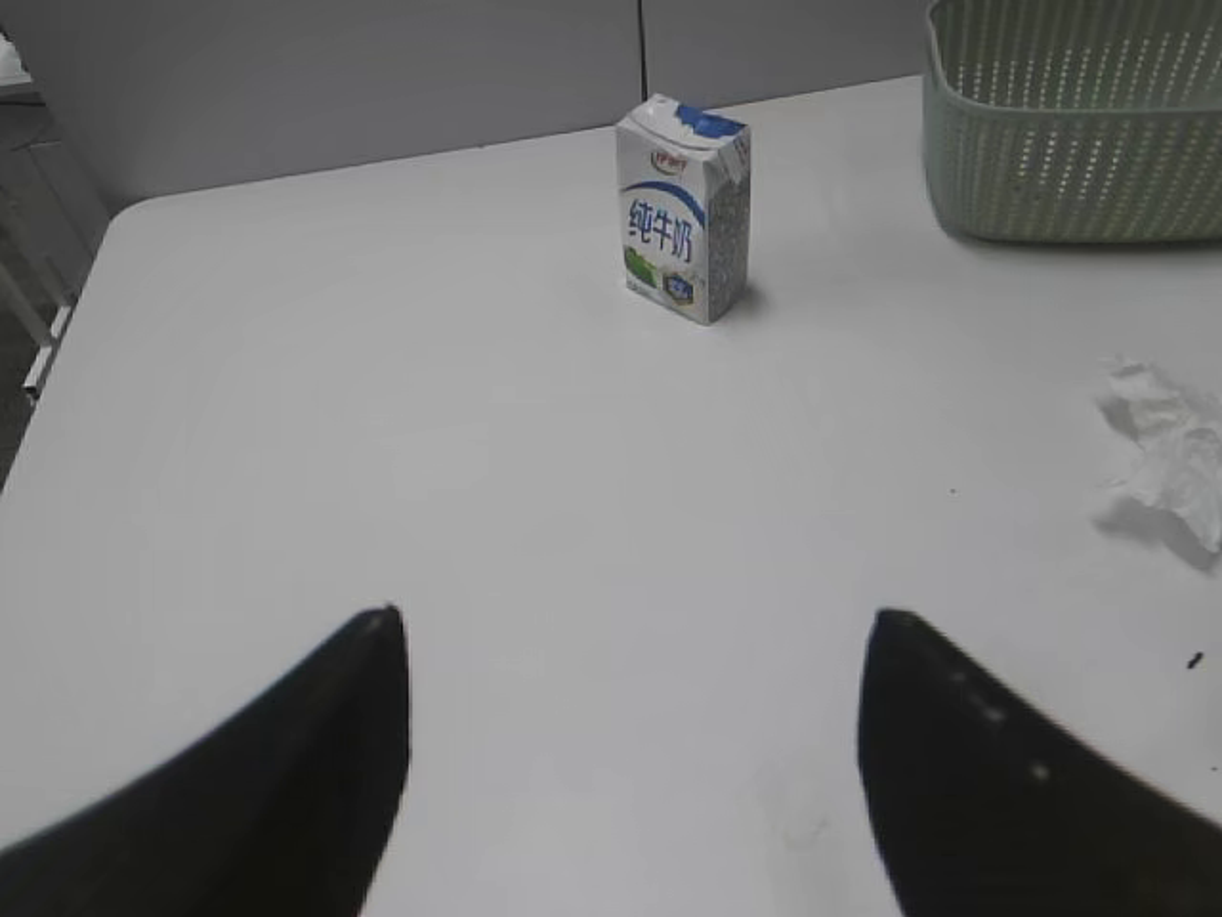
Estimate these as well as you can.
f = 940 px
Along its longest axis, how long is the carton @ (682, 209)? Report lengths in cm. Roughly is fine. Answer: 11 cm
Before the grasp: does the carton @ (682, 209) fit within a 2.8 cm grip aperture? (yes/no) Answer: No
